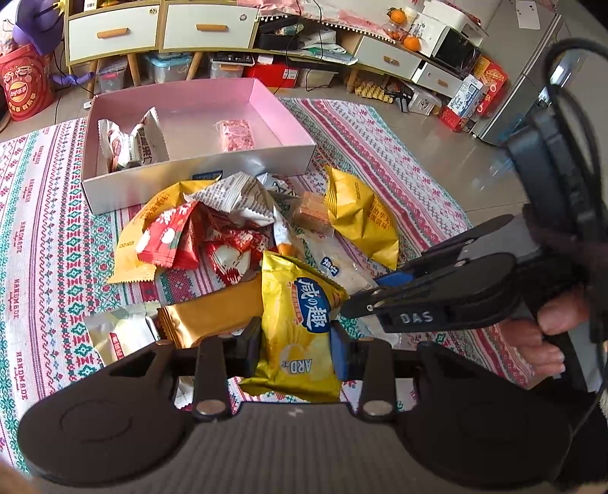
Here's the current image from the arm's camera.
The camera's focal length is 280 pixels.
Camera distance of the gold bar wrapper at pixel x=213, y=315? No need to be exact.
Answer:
approximately 20 centimeters
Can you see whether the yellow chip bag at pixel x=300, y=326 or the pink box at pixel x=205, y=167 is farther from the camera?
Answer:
the pink box
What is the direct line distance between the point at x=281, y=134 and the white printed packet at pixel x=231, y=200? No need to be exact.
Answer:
approximately 19 centimeters
